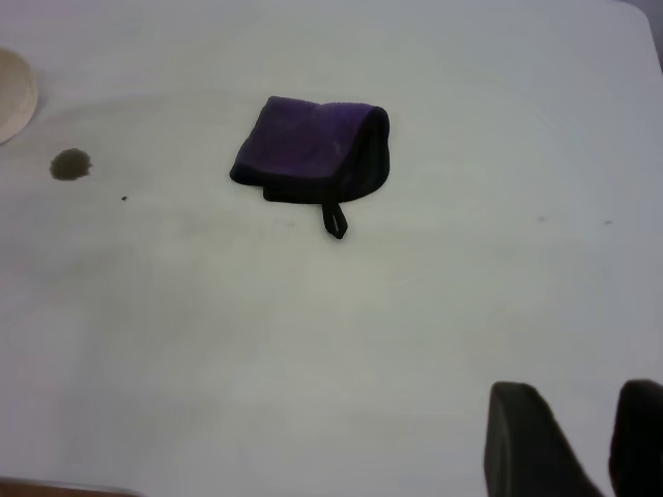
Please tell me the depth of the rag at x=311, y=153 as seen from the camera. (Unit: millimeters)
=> 579 mm
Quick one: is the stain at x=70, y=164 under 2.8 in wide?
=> yep
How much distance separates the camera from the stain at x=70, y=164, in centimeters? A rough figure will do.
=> 58 cm
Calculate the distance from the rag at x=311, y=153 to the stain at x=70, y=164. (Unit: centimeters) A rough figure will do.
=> 22 cm
